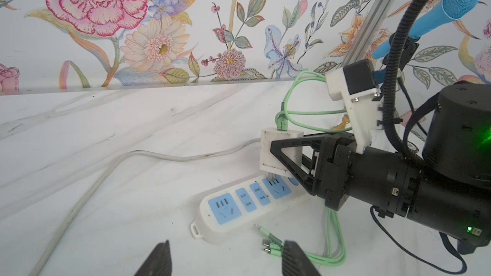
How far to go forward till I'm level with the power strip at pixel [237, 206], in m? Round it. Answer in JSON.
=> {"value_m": 0.16}
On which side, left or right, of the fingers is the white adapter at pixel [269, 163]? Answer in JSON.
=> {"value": "right"}
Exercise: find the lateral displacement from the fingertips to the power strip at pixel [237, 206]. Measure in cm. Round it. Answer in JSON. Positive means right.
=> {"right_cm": 1}
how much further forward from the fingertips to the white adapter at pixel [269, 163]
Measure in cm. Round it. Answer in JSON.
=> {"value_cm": 20}
